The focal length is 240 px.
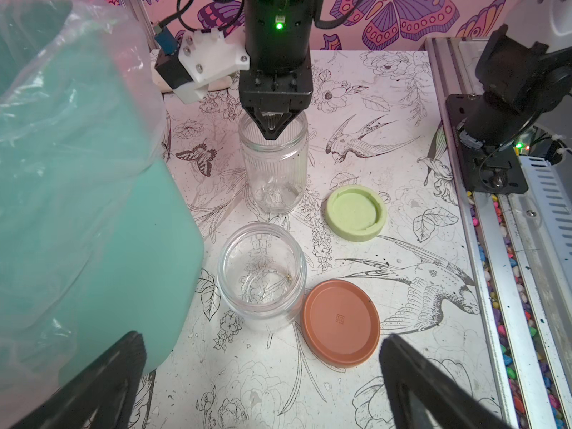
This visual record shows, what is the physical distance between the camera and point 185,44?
0.712ft

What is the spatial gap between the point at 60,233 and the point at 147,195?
7.1cm

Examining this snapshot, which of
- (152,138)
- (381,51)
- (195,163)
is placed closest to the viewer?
(152,138)

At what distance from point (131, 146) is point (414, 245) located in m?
0.331

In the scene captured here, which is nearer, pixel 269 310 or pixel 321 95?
pixel 269 310

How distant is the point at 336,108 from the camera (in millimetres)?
476

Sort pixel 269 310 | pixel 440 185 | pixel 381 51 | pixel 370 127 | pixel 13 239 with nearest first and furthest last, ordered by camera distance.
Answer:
pixel 13 239 → pixel 269 310 → pixel 440 185 → pixel 370 127 → pixel 381 51

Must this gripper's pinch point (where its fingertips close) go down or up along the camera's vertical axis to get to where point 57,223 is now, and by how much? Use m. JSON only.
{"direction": "up", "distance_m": 0.045}

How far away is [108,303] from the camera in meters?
0.153

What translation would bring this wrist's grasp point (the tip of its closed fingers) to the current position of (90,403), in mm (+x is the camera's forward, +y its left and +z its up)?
(-35, 43, 1)

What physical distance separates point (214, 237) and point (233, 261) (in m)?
0.131

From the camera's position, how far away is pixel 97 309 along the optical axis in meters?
0.144

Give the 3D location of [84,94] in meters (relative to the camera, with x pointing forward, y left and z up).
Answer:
(0.102, 0.093, 0.052)

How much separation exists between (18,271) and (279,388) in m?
0.243

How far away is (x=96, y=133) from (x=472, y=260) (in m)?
0.393

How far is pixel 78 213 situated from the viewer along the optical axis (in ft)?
0.354

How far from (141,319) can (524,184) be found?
19.39 inches

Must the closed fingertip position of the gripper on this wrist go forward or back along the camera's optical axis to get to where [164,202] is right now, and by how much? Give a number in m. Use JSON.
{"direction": "forward", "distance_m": 0.100}

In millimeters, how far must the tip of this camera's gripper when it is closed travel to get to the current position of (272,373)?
198

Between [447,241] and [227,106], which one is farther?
[227,106]

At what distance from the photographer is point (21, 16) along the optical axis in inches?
5.85

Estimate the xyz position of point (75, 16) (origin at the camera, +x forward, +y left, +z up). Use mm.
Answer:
(104, 100, 89)

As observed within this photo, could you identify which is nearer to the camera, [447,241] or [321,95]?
[447,241]

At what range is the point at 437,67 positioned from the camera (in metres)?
0.524

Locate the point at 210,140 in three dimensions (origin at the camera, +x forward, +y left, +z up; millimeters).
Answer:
(445, 145, 132)

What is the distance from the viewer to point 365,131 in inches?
17.27

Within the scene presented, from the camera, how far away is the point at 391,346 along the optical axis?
0.314ft
